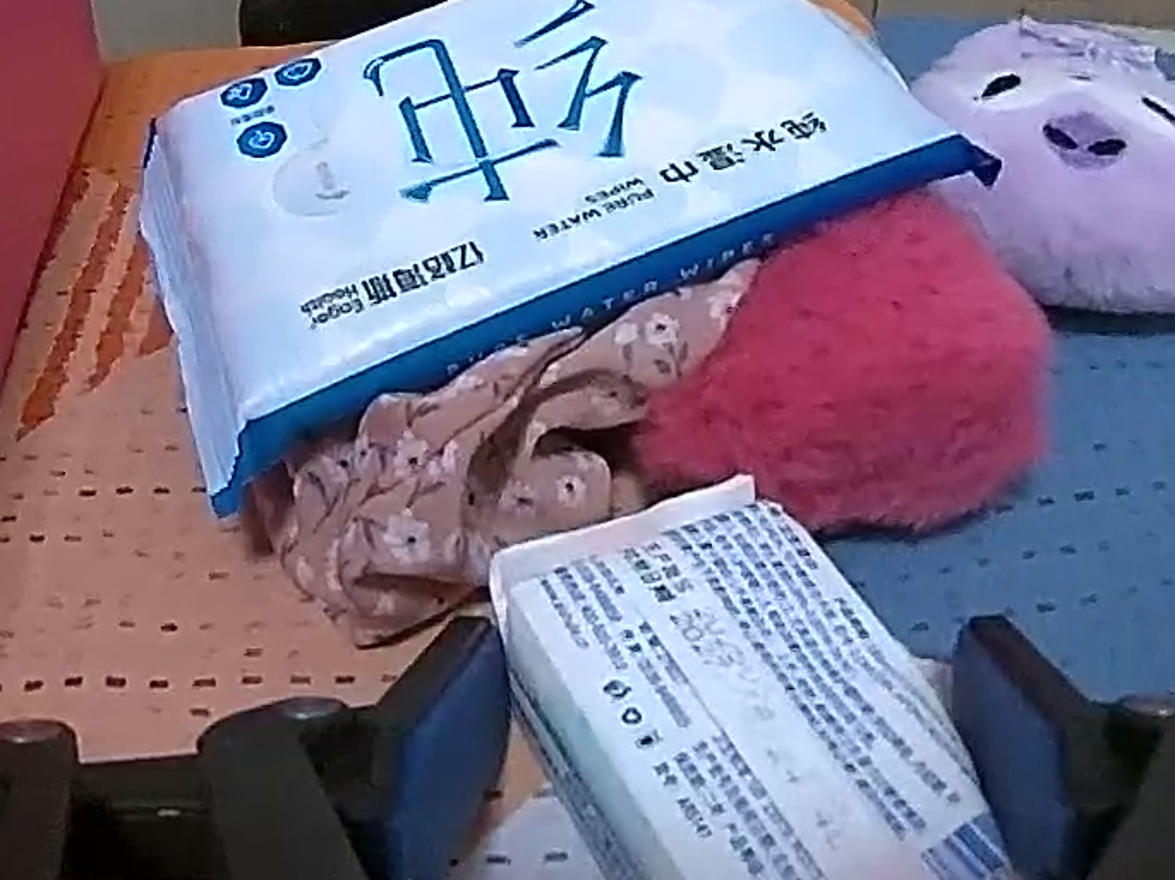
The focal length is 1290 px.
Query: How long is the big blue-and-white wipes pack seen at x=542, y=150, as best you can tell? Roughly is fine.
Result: 0.12 meters
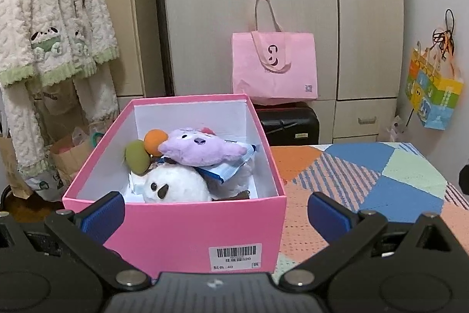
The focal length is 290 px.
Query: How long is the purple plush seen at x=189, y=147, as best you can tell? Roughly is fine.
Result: 0.09 meters
